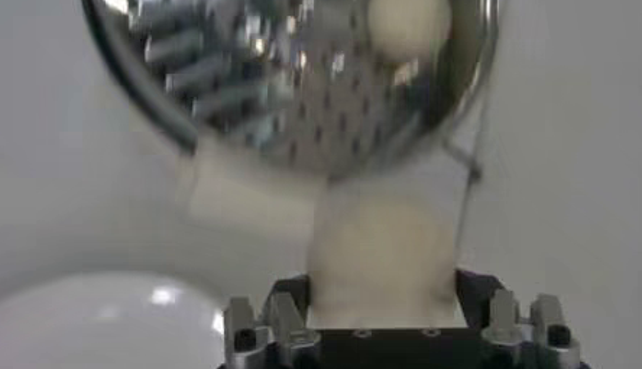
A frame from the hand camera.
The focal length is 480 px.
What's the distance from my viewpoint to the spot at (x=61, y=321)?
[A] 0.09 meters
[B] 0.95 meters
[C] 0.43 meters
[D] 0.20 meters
[C]
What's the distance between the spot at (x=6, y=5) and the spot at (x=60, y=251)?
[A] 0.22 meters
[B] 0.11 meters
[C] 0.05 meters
[A]
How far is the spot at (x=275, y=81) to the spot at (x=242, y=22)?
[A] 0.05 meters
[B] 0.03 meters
[A]
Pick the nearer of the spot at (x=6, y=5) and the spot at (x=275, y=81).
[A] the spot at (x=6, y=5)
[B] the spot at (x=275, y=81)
[B]
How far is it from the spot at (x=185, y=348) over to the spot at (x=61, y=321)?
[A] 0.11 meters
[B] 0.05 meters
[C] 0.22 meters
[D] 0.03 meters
[A]
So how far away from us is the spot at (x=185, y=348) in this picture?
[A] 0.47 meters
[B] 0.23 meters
[A]
